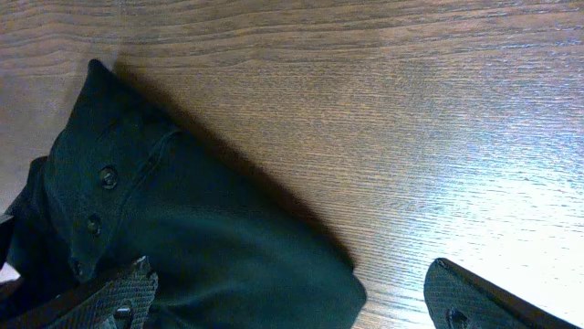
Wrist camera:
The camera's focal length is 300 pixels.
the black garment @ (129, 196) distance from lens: 16.9 centimeters
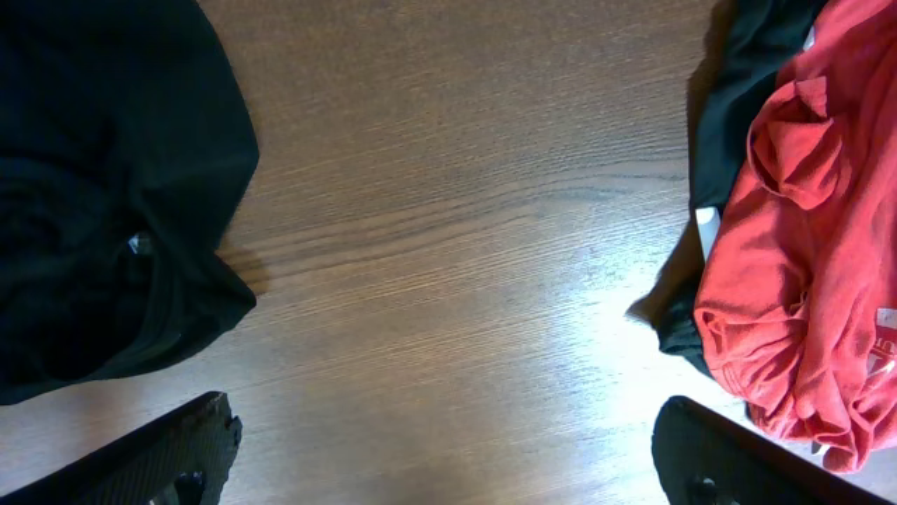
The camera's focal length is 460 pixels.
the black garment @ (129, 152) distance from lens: 26.1 centimeters
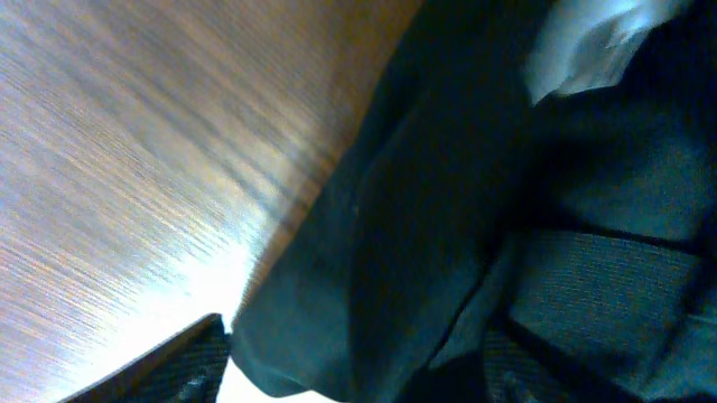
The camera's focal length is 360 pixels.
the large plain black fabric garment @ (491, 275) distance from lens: 10.5 centimeters
